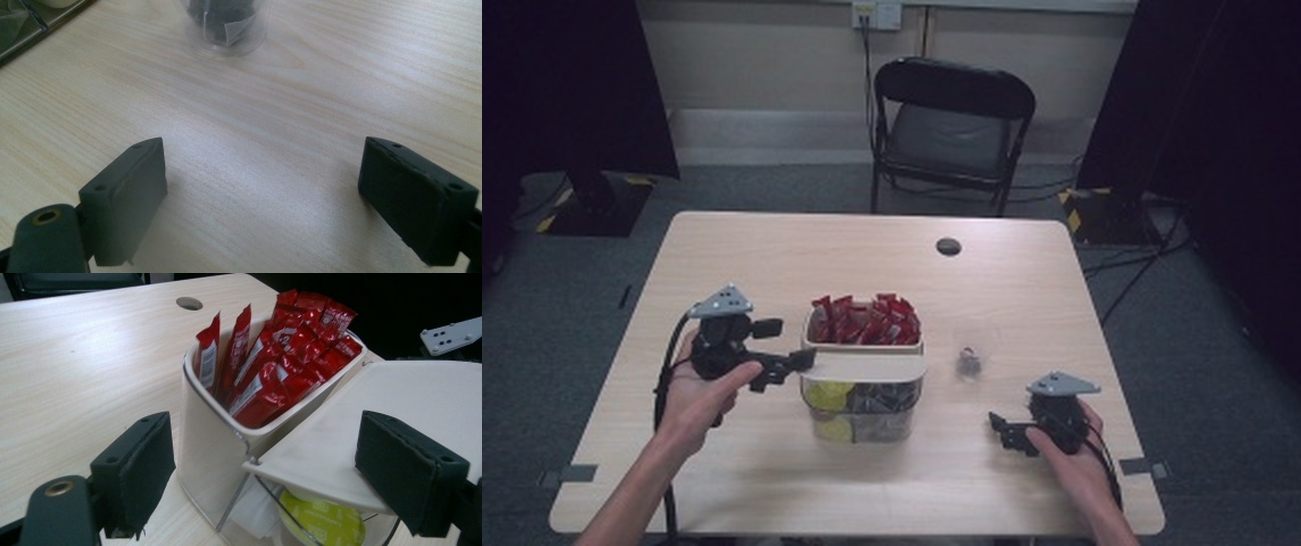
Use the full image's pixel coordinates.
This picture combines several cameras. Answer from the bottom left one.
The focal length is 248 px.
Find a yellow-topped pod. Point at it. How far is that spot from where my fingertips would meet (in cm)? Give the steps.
Where the fingertips would meet: pixel (261, 426), depth ≈ 11.4 cm
Yellow-topped pod: pixel (321, 523), depth ≈ 14.6 cm
Ahead = object depth − fingertip depth = 14.6 − 11.4 = 3.2 cm
Right of the fingertips ≈ 3.8 cm
Down from the fingertips ≈ 6.0 cm
Distance = √(ahead² + right² + down²) = √(3.2² + 3.8² + 6.0²) = 7.8 cm
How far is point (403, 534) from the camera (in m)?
0.257
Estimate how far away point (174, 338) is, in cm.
37.9
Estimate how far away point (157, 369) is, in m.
0.327
